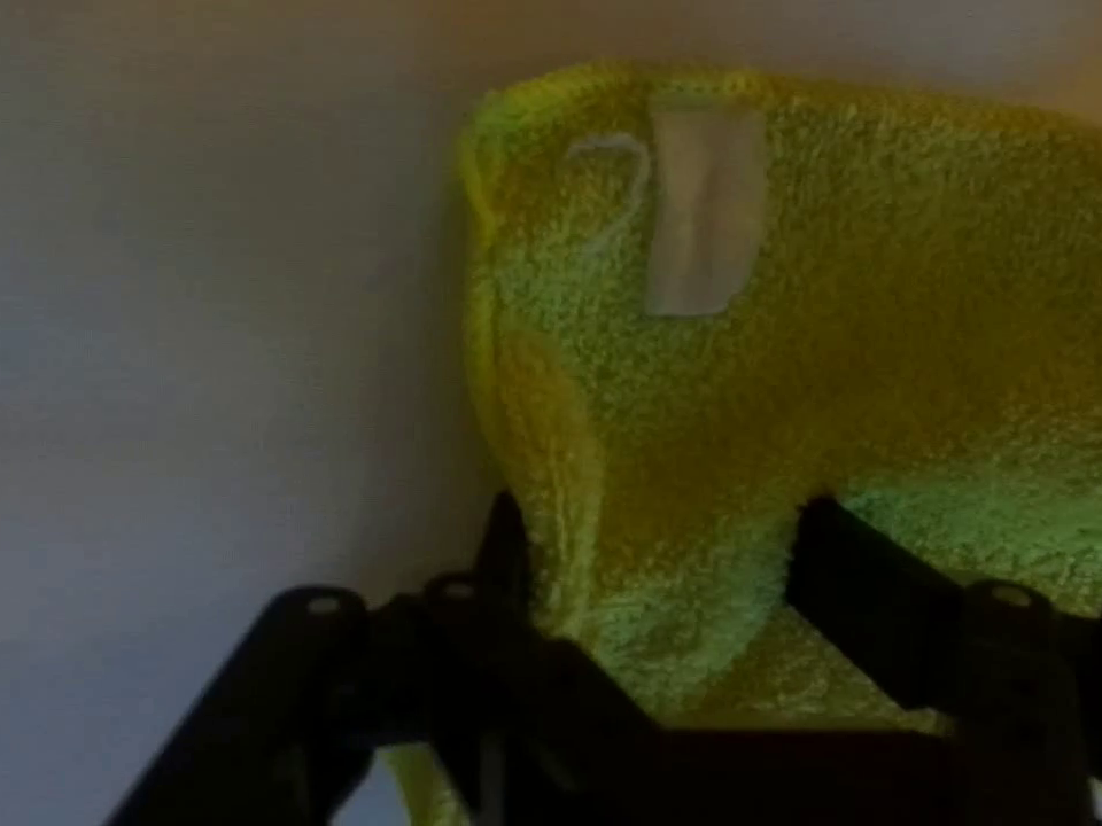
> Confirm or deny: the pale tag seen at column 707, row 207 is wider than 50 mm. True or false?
false
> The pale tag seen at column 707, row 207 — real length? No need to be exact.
40 mm
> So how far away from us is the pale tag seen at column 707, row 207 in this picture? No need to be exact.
160 mm
